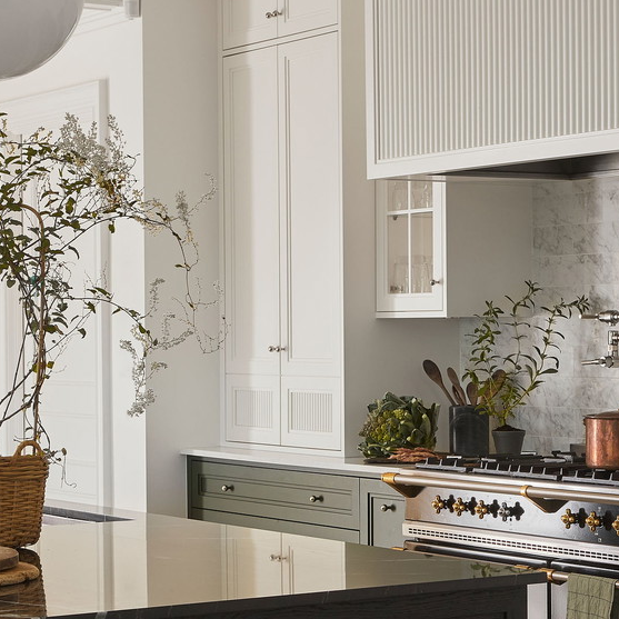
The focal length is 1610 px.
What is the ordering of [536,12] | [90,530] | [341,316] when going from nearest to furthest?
[90,530] < [536,12] < [341,316]

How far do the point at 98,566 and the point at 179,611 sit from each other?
0.47 meters

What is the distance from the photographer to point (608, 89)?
4524 mm

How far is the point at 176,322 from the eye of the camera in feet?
20.7

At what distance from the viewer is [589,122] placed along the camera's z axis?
4599mm

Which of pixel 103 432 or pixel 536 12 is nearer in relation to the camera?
pixel 536 12

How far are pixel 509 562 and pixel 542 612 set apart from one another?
0.24 meters

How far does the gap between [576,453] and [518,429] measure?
43 centimetres

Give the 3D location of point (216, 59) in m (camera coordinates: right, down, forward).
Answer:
(-0.37, -0.98, 6.36)

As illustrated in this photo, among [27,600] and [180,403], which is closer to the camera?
[27,600]

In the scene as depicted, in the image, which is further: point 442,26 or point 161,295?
point 161,295

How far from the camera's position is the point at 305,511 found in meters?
5.61

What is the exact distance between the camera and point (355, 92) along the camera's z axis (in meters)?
5.75

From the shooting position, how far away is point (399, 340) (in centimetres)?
586

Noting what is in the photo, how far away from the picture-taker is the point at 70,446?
6793 millimetres

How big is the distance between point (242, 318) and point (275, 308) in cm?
21

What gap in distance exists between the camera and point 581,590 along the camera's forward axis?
4.39 metres

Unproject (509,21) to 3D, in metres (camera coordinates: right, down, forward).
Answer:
(0.61, -0.88, 4.87)

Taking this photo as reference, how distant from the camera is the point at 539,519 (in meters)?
4.63

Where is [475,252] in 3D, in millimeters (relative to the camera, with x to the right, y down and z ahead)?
(576, -197, 5600)

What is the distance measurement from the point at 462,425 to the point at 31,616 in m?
3.26

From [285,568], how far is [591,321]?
2.92 m

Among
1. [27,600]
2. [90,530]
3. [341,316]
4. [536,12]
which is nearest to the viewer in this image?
[27,600]
